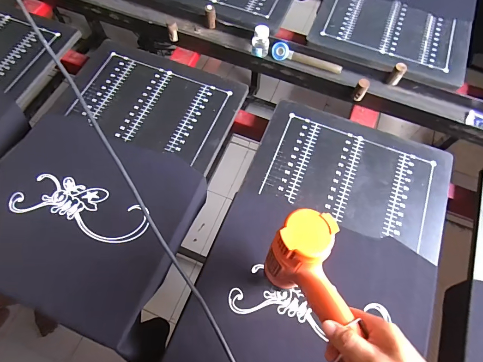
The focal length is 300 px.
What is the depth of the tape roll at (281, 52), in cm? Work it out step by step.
Endpoints: (280, 41), (280, 61)
Real size ≈ 4.9 cm
Size in pixels = 61 - 41 = 20 px
Depth = focal length * real size / size in pixels = 300 * 4.9 / 20 = 73.5 cm
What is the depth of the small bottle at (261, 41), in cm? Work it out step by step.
Endpoints: (261, 24), (260, 57)
Real size ≈ 8.0 cm
Size in pixels = sqrt((261 - 260)^2 + (57 - 24)^2) = 33 px
Depth = focal length * real size / size in pixels = 300 * 8.0 / 33 = 72.7 cm
